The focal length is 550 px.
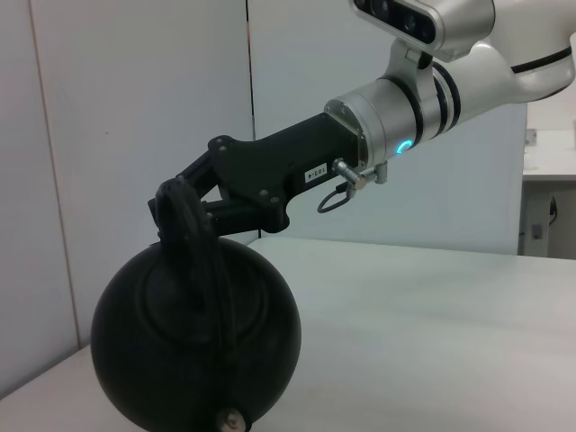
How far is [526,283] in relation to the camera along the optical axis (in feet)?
2.181

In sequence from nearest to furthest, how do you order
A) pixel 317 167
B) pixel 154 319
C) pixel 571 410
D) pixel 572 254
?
pixel 154 319 < pixel 317 167 < pixel 571 410 < pixel 572 254

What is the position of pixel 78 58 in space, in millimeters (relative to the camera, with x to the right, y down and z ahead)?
(-200, -158, 547)

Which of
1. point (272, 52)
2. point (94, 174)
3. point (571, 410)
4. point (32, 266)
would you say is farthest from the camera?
point (272, 52)

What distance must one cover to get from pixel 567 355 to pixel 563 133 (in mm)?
2156

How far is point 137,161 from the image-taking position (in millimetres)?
636

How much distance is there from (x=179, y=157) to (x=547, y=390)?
48.5cm

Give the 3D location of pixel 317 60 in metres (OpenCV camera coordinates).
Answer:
(0.053, -0.235, 0.820)

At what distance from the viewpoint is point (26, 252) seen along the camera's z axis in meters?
0.509

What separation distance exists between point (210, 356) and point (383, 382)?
0.222m

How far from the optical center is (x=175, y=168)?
0.703 metres

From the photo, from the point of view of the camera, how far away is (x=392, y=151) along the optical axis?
39.4 centimetres

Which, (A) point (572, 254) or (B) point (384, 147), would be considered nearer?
(B) point (384, 147)

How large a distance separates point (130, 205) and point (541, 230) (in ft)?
4.854

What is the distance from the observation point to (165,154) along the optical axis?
680 mm

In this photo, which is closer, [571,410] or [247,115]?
[571,410]

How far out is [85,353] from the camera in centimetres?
55.6

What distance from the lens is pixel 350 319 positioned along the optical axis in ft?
1.943

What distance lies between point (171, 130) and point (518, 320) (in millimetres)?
454

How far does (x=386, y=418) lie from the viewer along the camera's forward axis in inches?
16.60

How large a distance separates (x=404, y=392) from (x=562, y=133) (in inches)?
89.34

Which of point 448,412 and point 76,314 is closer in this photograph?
point 448,412

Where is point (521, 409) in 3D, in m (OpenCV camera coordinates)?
(0.183, 0.146, 0.423)
